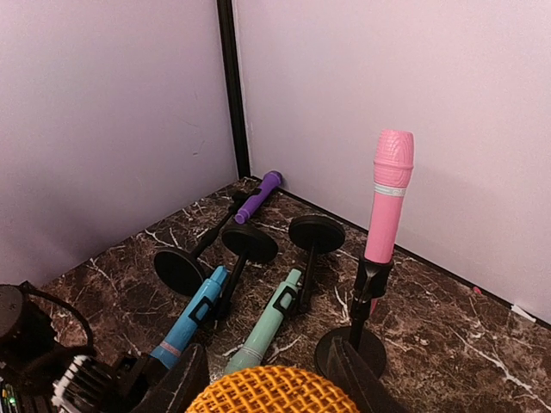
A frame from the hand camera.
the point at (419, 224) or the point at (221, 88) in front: the point at (419, 224)
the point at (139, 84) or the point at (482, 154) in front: the point at (482, 154)
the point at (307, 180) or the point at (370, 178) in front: the point at (370, 178)
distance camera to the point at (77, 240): 0.634 m
